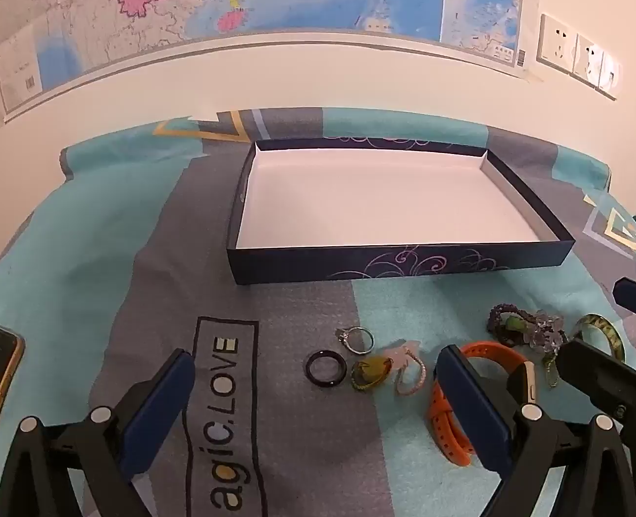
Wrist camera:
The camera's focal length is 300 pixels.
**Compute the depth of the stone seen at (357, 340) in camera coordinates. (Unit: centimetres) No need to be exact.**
Along the camera's viewing axis, the stone seen at (357, 340) is 18 centimetres out.

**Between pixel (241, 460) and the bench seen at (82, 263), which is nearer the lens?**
Weighing the bench seen at (82, 263) against pixel (241, 460) for camera distance, the nearer is pixel (241, 460).

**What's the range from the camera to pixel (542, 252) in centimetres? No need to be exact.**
The camera is separated from pixel (542, 252) by 21 centimetres.

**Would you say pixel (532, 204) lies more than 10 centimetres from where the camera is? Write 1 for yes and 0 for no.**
1

